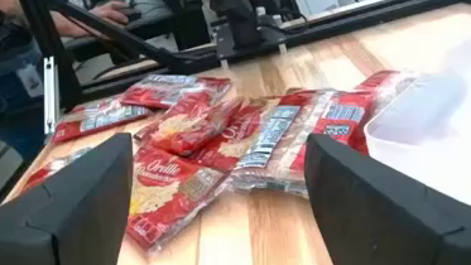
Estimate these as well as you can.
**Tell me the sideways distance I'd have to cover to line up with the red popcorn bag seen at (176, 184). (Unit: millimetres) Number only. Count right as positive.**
-18

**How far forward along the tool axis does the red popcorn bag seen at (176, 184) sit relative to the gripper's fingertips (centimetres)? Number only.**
25

